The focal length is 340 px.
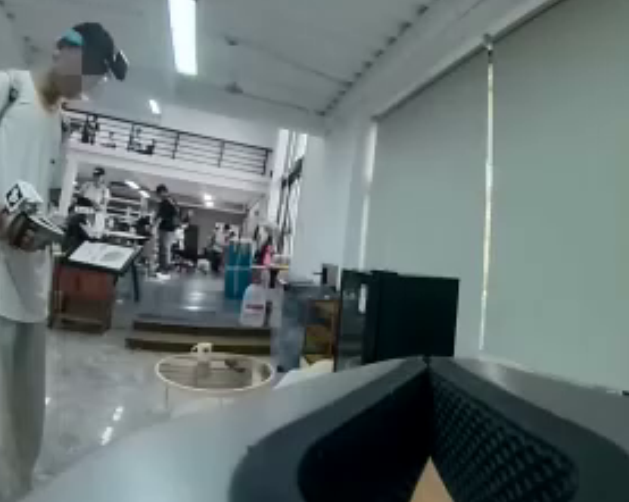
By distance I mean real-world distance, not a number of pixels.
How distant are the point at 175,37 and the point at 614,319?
3.146 metres

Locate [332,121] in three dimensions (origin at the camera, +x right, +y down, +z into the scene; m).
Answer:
(0.176, -1.621, 4.176)

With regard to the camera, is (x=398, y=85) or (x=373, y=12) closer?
(x=373, y=12)

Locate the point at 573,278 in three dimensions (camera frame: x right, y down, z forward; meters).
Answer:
(1.058, 0.153, 1.172)

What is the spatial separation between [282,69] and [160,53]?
1287mm

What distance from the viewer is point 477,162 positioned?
1.822 m

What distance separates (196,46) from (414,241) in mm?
2253

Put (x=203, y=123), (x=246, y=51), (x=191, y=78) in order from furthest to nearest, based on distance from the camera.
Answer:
(x=203, y=123)
(x=191, y=78)
(x=246, y=51)

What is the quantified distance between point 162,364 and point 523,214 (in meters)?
1.971

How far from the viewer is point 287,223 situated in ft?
16.934

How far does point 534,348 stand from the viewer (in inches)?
53.36

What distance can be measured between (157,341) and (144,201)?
2374mm

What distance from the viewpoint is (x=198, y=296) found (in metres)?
5.165

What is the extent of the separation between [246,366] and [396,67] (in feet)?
7.920

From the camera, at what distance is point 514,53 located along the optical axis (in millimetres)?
1514

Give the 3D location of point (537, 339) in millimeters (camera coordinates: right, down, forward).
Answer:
(981, 447, 1347)

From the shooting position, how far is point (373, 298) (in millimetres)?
1225

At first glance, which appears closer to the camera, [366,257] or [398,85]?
[398,85]

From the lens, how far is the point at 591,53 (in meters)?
1.033

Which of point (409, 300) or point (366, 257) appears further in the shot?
point (366, 257)

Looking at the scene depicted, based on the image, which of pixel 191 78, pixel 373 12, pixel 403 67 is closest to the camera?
pixel 373 12

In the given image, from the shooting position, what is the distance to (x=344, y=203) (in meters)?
3.502

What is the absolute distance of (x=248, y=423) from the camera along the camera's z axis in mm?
82
